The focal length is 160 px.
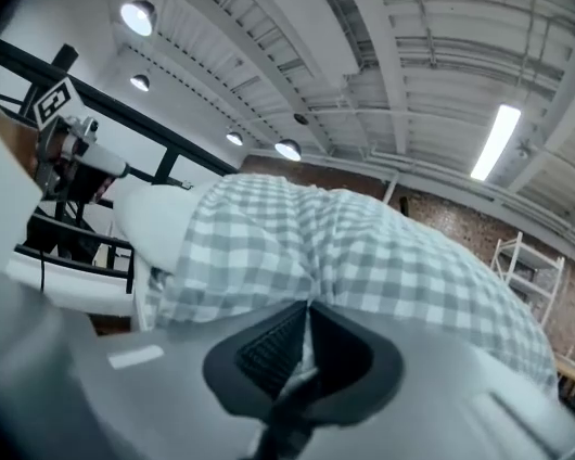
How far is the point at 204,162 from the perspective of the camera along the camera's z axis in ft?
2.531

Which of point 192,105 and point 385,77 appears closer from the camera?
point 385,77

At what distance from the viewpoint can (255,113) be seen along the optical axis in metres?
3.985

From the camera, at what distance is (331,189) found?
360.3 cm

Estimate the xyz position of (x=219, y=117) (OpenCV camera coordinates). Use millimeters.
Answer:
(-2435, -3814, 4834)

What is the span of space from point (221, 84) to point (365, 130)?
3614 millimetres

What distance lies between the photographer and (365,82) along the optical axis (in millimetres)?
1612

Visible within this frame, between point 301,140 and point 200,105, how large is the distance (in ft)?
11.614

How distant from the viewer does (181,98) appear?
3.764 metres

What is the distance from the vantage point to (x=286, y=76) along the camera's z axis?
7.286 feet

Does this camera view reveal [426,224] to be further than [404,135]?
Yes

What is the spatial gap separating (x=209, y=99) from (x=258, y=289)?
20.660ft

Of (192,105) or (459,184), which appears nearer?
(459,184)

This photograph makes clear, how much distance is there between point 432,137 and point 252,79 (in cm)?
357.7

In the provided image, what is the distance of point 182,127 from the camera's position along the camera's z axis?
4234 mm

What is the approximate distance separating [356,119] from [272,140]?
3.251 m

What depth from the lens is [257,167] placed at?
572.7 cm

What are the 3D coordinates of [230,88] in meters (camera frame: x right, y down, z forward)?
(-1.534, -3.504, 3.251)

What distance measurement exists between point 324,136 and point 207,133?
398.4cm

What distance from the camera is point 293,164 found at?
4.610 m

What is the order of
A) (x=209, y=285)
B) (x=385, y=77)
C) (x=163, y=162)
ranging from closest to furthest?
(x=209, y=285), (x=163, y=162), (x=385, y=77)

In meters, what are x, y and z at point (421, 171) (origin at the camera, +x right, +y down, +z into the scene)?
(2.285, -0.995, 2.171)

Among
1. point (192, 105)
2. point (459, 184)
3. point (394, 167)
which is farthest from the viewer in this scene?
point (192, 105)
